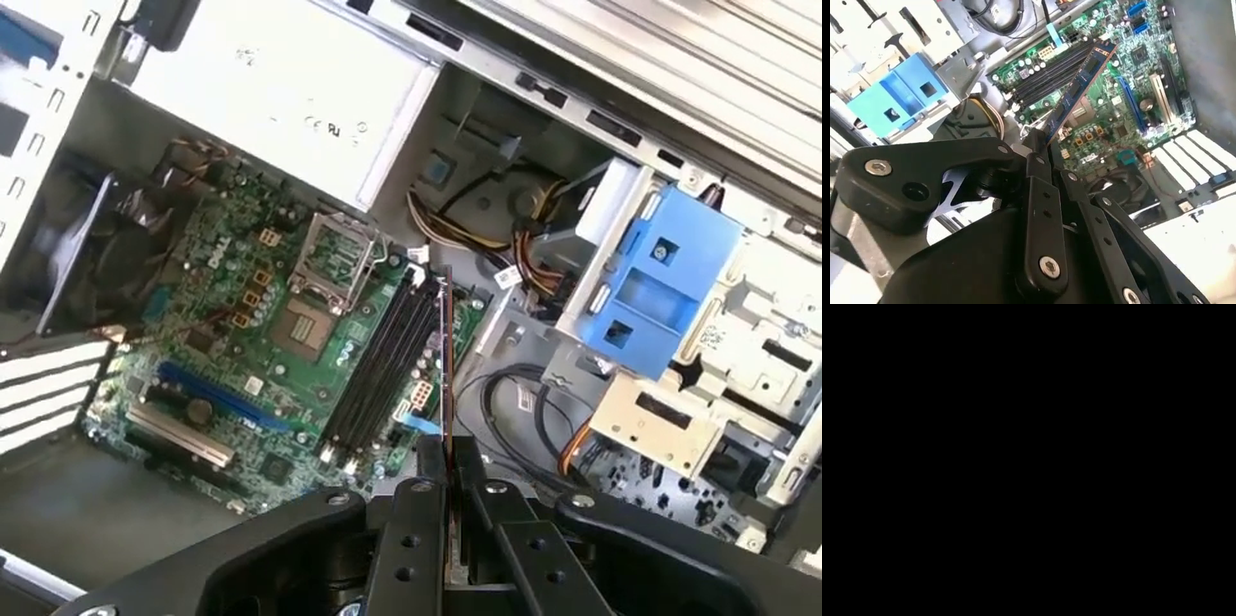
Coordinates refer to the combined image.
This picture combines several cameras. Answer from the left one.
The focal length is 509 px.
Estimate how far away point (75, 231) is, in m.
0.25
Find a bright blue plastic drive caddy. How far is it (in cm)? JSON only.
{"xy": [655, 276], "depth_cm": 23.0}
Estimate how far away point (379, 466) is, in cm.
39.1
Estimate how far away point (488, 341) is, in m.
0.39
